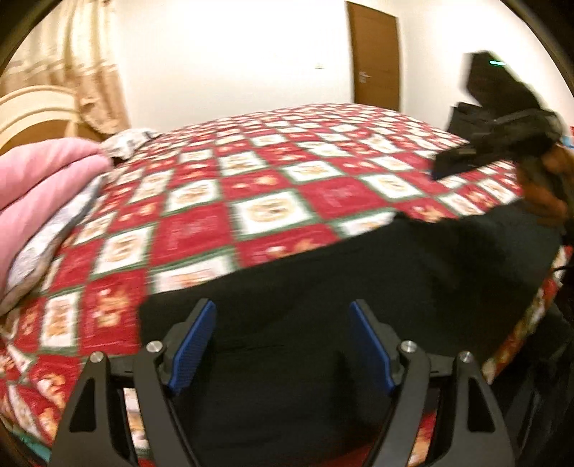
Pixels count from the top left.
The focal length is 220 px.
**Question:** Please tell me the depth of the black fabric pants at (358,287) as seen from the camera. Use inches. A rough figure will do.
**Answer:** 6 in

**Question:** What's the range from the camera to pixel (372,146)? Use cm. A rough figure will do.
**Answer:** 50 cm

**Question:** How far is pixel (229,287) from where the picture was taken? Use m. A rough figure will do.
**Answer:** 0.15 m

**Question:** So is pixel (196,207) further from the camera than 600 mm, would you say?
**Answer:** nope

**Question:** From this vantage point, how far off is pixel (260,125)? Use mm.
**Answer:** 752 mm

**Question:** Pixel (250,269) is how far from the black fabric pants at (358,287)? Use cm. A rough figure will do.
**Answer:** 8 cm

